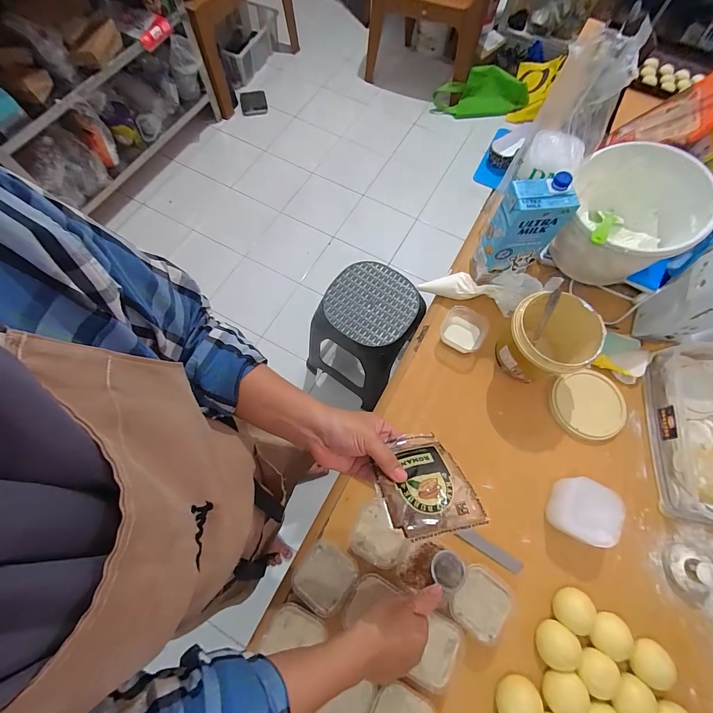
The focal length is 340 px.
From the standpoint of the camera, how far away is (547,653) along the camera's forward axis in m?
0.463

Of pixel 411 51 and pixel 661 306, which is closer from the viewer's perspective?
pixel 661 306

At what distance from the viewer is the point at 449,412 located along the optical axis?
23.52 inches

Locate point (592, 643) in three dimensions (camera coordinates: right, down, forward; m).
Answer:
(0.323, 0.393, 0.461)

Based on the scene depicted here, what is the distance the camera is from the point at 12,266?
0.606ft

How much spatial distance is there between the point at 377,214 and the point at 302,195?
0.417 meters

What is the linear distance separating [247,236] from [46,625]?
1690mm

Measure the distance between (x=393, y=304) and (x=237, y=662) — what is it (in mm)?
840

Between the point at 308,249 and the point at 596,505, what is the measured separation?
1.396 m

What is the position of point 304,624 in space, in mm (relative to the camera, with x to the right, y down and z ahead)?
(-68, 352, 442)

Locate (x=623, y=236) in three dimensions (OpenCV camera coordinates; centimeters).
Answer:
(47.5, -21.3, 59.9)

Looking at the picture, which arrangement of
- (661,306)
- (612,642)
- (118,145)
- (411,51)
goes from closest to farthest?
(612,642)
(661,306)
(118,145)
(411,51)

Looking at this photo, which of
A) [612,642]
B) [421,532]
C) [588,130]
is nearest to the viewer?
[421,532]

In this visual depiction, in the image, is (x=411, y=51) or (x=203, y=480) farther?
(x=411, y=51)

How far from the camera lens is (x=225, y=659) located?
31.3 cm

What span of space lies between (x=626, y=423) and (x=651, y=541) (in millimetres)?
180

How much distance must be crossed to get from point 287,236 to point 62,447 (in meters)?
1.603

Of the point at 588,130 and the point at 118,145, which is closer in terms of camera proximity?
the point at 588,130

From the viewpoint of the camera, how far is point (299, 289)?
1.538 meters

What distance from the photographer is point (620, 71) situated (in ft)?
1.431

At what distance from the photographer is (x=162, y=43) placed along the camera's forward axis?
1.465 metres

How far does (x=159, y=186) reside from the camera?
1.647 m

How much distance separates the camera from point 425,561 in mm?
479
